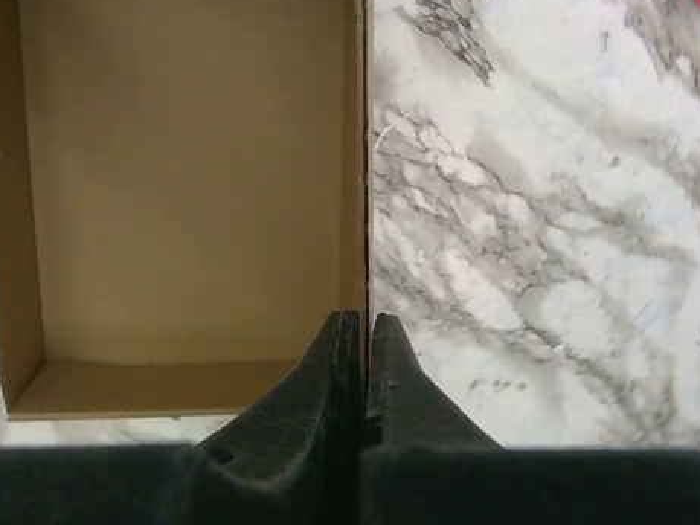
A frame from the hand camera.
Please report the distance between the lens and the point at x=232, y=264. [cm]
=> Looks like 40.5 centimeters.
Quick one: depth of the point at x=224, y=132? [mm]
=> About 385 millimeters from the camera.
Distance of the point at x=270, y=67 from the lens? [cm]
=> Approximately 37.9 centimeters.
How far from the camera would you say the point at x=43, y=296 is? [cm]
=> 39.8 centimeters.
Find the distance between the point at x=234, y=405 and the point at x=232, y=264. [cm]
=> approx 8.3 centimeters
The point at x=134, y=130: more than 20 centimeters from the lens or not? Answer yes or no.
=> yes
